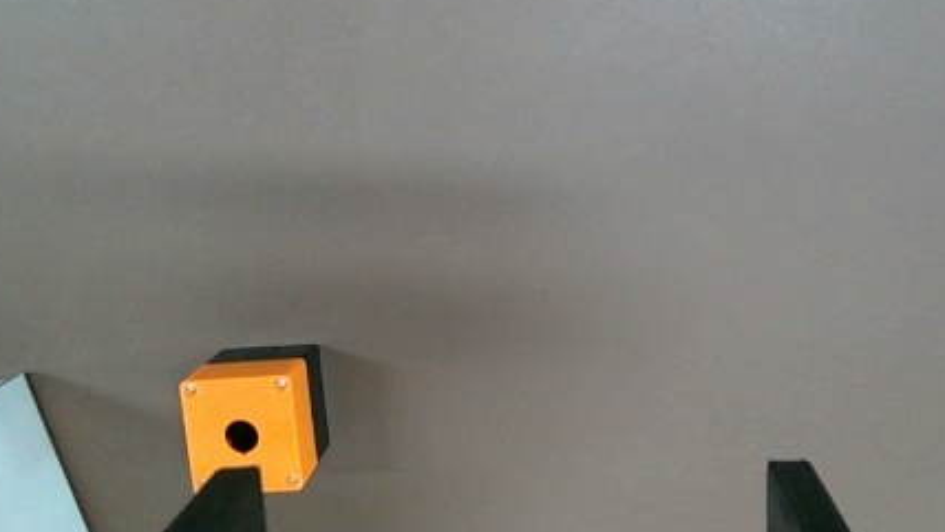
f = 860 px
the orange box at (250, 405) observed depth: 54.1 centimetres.
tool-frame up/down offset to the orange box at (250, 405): Down 13.6 centimetres.
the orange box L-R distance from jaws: Left 19.1 centimetres.
